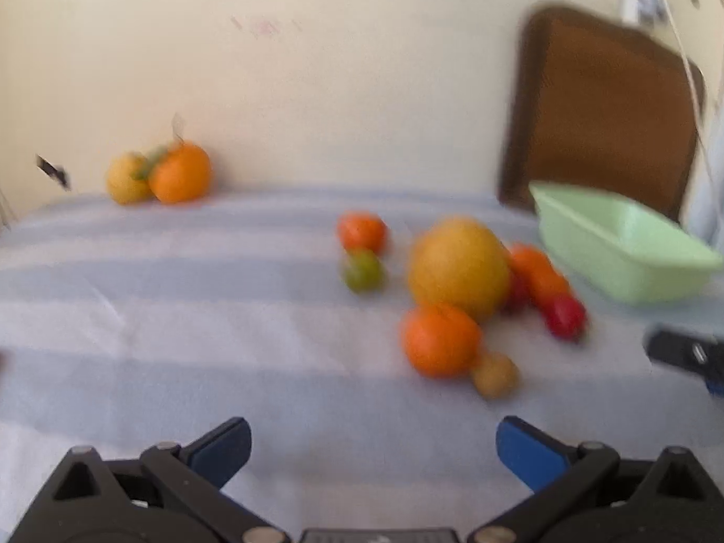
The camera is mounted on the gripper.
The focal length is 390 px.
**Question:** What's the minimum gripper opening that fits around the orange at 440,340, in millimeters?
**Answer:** 44 mm

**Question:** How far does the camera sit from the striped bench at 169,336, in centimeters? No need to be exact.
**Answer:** 23 cm

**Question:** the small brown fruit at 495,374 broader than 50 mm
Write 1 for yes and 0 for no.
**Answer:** 0

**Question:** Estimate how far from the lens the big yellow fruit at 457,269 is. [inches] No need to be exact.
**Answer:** 9 in

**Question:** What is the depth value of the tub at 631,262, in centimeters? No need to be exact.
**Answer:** 24 cm

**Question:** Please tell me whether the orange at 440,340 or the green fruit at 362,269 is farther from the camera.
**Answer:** The green fruit

